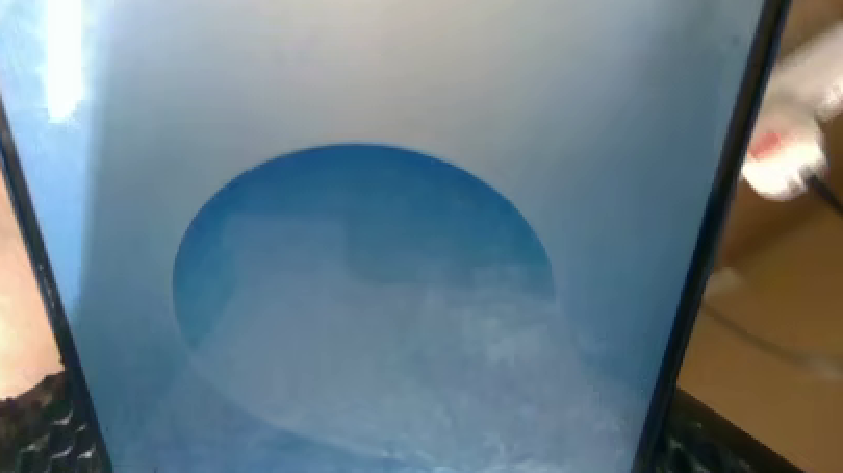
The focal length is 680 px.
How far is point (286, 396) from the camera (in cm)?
8.3
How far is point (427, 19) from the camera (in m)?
0.061
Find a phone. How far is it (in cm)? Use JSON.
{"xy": [369, 61], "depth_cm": 6.3}
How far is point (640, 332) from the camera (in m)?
0.076
